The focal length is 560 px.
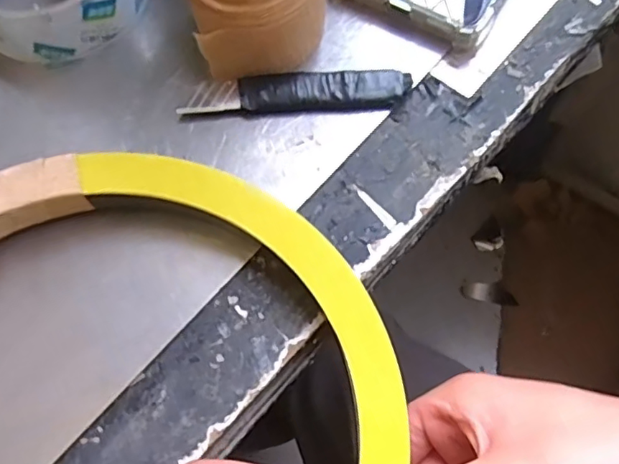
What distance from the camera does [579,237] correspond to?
1.00 meters

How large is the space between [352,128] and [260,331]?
10.0 cm

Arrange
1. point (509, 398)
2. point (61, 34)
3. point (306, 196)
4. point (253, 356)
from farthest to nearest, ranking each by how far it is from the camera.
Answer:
1. point (61, 34)
2. point (306, 196)
3. point (253, 356)
4. point (509, 398)

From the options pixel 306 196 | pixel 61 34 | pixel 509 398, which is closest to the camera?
pixel 509 398

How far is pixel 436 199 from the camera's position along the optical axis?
0.24 meters

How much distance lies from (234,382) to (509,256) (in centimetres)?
88.9

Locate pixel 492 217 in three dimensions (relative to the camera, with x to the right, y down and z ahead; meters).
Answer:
(0.342, -0.024, 1.033)

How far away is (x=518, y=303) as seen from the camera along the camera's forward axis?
97.8 centimetres

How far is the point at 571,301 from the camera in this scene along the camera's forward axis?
967 millimetres

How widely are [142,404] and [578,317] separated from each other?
3.045ft

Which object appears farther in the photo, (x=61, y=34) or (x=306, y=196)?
(x=61, y=34)

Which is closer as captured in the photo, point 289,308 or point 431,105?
point 289,308

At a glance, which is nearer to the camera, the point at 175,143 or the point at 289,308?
the point at 289,308

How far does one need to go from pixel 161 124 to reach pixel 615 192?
0.96 metres

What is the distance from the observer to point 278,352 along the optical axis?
8.61 inches

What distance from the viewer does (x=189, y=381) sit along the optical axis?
216 mm

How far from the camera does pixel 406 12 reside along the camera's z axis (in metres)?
0.27

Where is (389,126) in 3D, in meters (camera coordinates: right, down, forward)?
(0.037, -0.047, 0.259)

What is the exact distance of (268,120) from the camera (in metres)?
0.26

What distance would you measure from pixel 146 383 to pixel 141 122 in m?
0.12

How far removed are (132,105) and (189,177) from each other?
0.06 metres

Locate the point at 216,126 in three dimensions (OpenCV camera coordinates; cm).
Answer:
(-4.1, -4.6, 26.1)

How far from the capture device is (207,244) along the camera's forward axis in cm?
23.7
